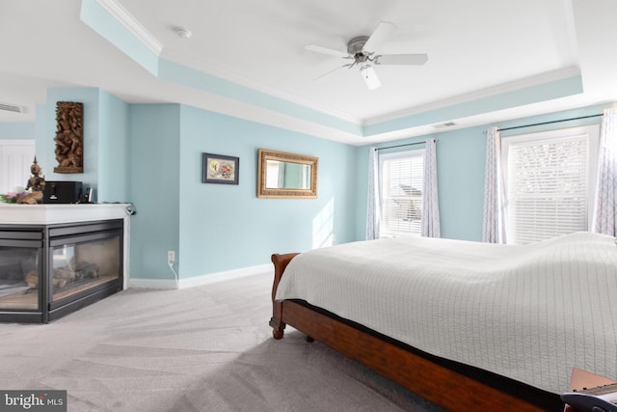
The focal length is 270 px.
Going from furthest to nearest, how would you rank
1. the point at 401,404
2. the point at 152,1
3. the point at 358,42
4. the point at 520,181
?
the point at 520,181, the point at 358,42, the point at 152,1, the point at 401,404

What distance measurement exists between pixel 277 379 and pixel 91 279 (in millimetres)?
2533

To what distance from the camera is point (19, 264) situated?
2.46 m

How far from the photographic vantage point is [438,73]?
3096 mm

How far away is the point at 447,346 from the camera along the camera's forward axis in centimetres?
122

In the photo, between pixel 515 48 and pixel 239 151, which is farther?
pixel 239 151

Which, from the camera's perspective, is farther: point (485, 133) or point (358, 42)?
point (485, 133)

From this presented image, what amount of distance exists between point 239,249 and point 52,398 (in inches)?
99.0

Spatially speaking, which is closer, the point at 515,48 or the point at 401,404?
the point at 401,404

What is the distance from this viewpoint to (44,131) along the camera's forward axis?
139 inches

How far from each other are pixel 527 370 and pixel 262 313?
7.04 ft

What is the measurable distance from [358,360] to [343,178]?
13.6 ft

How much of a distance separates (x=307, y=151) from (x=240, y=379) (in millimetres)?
3724

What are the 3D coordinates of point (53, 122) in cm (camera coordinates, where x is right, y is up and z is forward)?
(-280, 92, 301)

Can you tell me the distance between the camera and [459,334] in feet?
3.91

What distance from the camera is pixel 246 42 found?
8.30 feet

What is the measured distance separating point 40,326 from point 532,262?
139 inches

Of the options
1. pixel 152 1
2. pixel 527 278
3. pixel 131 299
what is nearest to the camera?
pixel 527 278

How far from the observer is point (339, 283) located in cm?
174

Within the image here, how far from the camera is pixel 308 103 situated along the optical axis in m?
4.01

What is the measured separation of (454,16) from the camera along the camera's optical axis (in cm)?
215

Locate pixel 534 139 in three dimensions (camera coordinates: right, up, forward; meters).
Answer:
(2.96, 0.87, 3.60)

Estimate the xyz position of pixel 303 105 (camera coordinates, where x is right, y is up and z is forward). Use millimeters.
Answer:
(-77, 1458, 3994)
